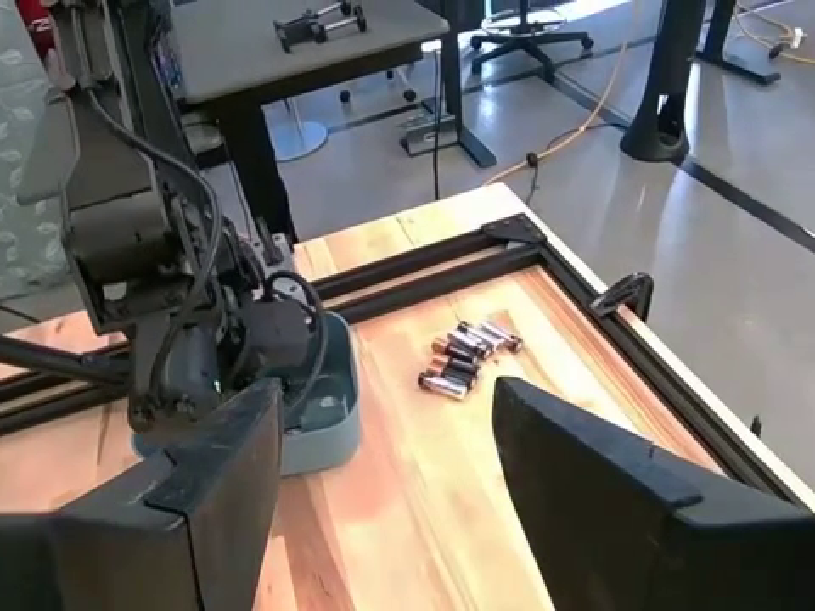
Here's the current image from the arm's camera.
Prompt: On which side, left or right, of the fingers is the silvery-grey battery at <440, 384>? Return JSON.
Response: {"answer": "right"}

